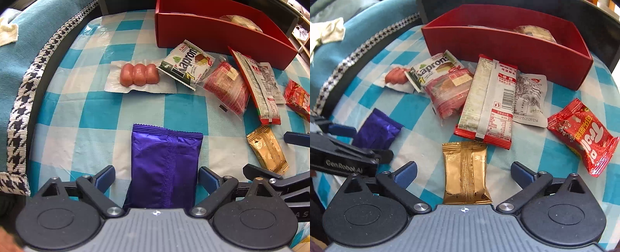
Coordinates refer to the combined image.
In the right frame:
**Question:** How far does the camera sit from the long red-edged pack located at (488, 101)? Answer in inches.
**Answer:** That's 6.4 inches.

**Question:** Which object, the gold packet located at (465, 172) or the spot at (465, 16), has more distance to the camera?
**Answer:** The spot at (465, 16) lies farther out.

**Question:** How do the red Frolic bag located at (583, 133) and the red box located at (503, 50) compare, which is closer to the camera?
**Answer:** Going with the red Frolic bag.

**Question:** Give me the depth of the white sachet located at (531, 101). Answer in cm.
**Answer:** I'd estimate 17.0 centimetres.

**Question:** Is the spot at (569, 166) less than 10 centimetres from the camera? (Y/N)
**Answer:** N

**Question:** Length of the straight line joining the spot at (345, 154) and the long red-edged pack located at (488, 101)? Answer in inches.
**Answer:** Straight line: 6.3 inches.

